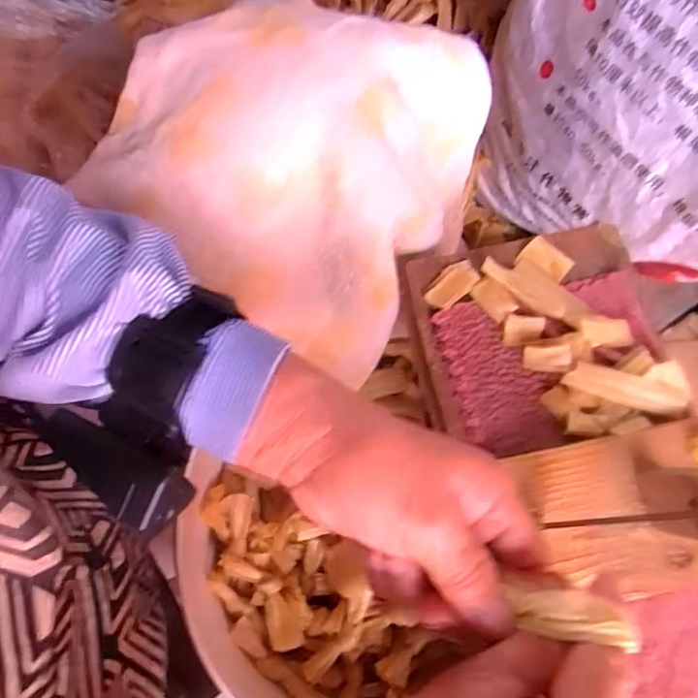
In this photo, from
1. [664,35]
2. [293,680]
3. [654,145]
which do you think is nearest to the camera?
[293,680]

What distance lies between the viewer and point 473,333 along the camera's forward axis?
36.7 cm

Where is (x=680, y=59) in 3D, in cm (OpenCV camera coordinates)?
(25.6, -22.4, 43.9)

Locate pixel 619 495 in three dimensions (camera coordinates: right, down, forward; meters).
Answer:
(0.158, 0.086, 0.330)

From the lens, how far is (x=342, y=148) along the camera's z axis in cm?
29.7

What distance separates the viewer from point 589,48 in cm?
48.7

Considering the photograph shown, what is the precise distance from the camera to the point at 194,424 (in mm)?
245

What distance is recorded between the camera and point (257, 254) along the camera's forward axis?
0.327m

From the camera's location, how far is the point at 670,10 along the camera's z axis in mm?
429

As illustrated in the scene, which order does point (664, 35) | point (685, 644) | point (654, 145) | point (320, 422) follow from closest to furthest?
1. point (320, 422)
2. point (685, 644)
3. point (664, 35)
4. point (654, 145)

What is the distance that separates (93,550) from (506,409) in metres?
0.252

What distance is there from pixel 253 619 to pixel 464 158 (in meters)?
0.376

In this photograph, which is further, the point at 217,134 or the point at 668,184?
the point at 668,184

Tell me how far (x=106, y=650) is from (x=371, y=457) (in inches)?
7.29

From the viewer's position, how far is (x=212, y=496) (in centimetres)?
40.6

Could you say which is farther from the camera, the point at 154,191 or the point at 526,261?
the point at 526,261

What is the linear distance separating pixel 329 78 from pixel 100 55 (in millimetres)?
449

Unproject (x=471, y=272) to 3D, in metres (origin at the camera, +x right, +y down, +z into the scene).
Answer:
(0.082, -0.051, 0.377)

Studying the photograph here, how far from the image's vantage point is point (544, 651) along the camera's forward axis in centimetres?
21.0

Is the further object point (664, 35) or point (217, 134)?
point (664, 35)

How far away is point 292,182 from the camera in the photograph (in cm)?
30.1

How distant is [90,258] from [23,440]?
0.410ft

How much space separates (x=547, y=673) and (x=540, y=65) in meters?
0.525
